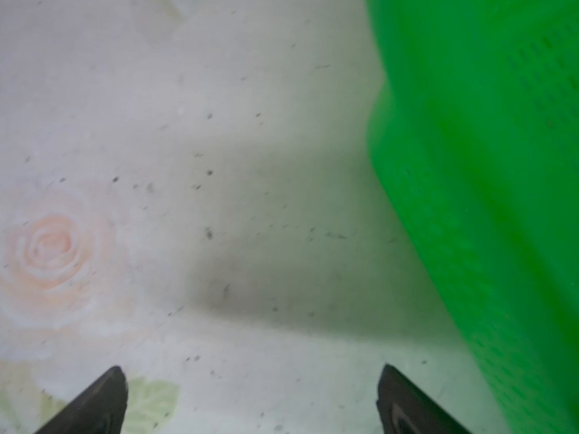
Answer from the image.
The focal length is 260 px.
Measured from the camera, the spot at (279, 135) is 141 mm away.
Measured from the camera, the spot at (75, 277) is 120 mm away.
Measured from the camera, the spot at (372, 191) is 145 mm away.
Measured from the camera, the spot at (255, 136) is 139 mm away.
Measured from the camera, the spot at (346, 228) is 141 mm away.
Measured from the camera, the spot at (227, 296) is 130 mm away.
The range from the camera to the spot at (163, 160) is 132 mm.
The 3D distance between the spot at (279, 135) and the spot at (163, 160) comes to 64 mm.
